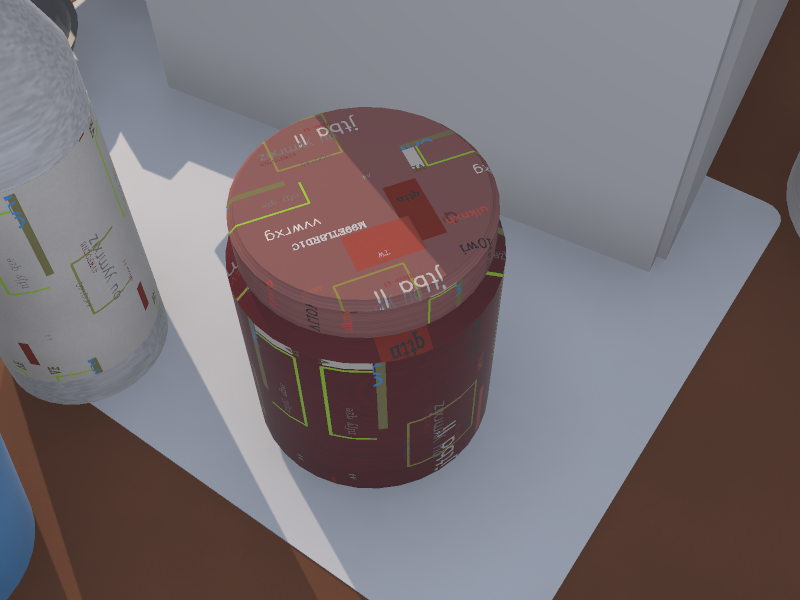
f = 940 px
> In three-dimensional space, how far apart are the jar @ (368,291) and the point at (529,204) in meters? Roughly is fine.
0.15 metres
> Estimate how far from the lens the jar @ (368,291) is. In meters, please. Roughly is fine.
0.22 metres
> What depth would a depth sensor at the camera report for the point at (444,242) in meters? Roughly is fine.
0.23 metres
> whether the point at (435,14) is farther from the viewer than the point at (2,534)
yes
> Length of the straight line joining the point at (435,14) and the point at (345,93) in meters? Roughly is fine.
0.06 metres
